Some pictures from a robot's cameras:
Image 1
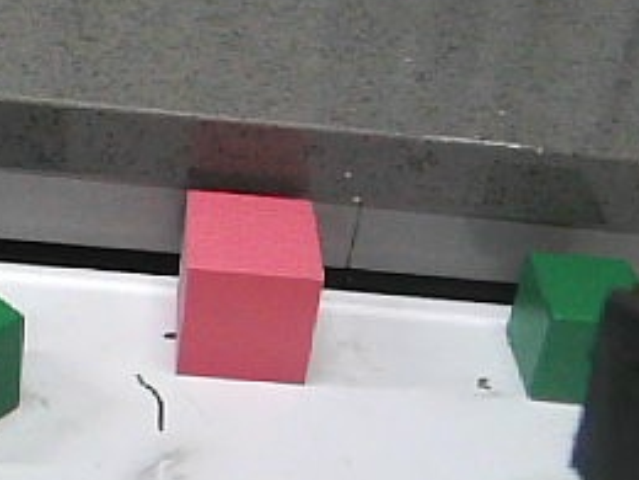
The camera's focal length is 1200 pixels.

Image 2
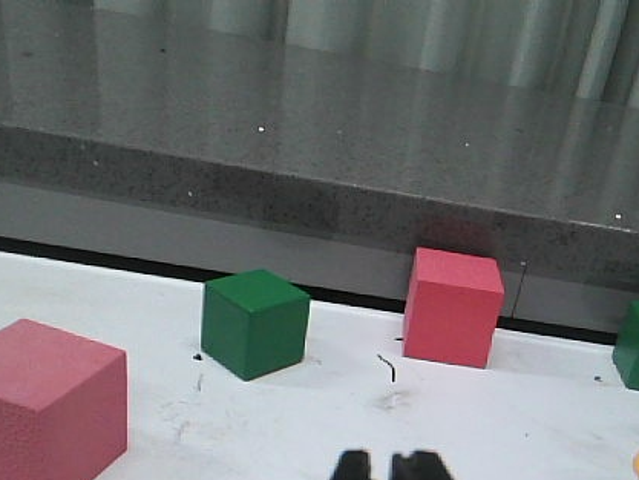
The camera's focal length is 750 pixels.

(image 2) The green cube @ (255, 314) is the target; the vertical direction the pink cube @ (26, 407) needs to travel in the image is up.
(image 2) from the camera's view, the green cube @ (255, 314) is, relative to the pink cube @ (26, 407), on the right.
